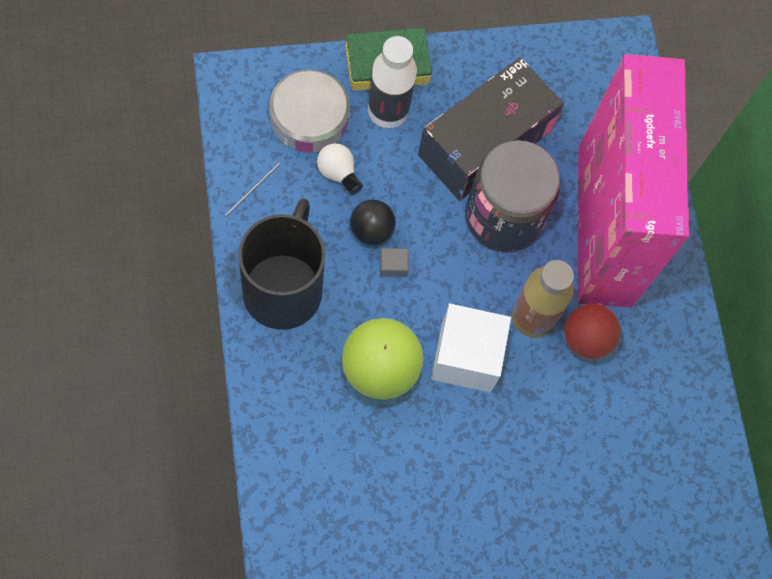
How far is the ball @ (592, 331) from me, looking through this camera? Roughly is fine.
4 ft or so.

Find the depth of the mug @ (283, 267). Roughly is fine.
Estimated at 4 ft.

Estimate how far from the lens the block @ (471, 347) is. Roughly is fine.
Looks like 4 ft.

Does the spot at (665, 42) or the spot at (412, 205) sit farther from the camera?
It's the spot at (665, 42).

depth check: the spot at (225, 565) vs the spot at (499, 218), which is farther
The spot at (225, 565) is the farther one.

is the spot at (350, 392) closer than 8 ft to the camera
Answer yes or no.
yes

